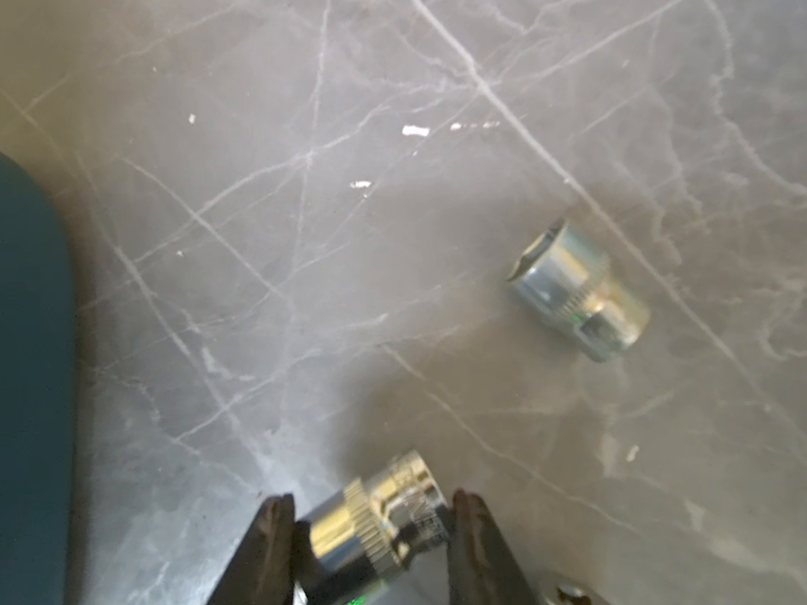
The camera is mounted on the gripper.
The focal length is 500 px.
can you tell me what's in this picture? a gripper's dark fingers are around a shiny metal socket, with another socket lying on a grey marbled surface and a dark teal object at the left edge.
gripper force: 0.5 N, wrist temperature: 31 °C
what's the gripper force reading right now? the gripper force reads 0.5 N.
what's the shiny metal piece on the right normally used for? turning nuts and bolts
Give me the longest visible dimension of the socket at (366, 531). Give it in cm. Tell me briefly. It's about 2.9 cm long.
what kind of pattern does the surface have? it's grey with white, marble-like veins running across it.
